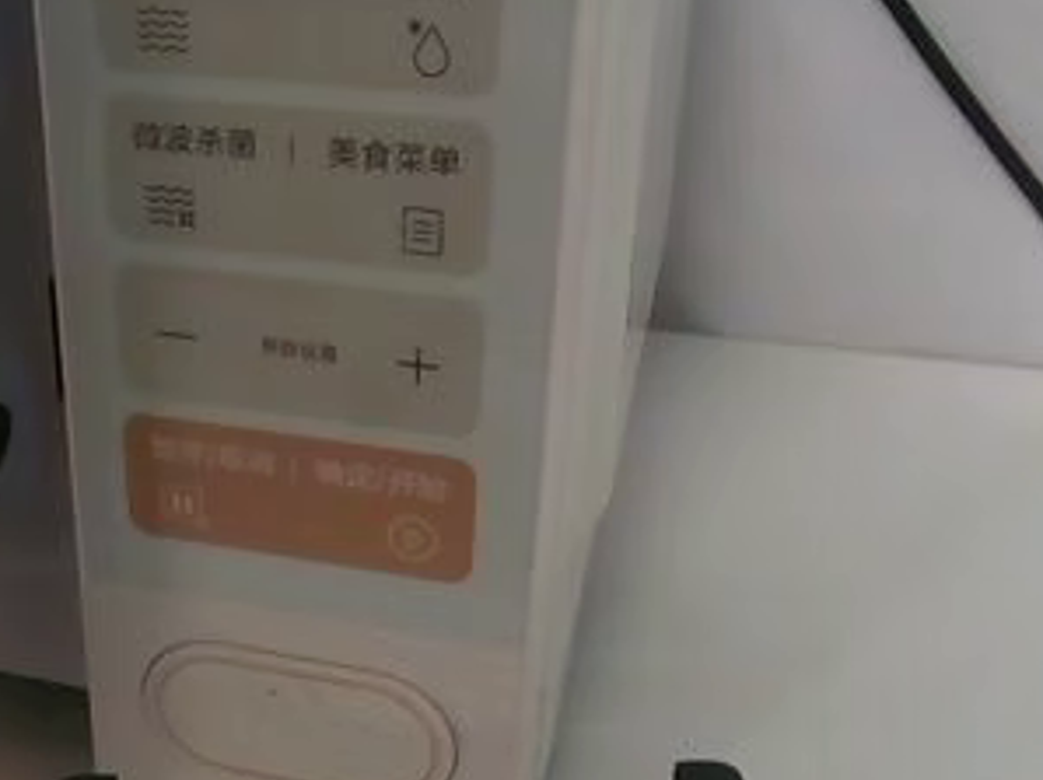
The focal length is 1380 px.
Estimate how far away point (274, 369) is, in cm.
21.6
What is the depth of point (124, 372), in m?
0.23
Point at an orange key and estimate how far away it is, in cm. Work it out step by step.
Pixel: (306, 494)
Edges: (126, 470), (475, 524)
Span in pixels = √((475 − 126)² + (524 − 470)²) = 353 px
True span ≈ 5.9 cm
Distance from the camera = focal length × true span / span in pixels = 1380 × 5.9 / 353 = 23.1 cm
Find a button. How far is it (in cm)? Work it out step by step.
Pixel: (306, 729)
Edges: (145, 690), (457, 753)
Span in pixels = √((457 − 145)² + (753 − 690)²) = 318 px
True span ≈ 5.8 cm
Distance from the camera = focal length × true span / span in pixels = 1380 × 5.8 / 318 = 25.2 cm
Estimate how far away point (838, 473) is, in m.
0.42
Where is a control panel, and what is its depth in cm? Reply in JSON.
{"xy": [306, 173], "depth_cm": 20.1}
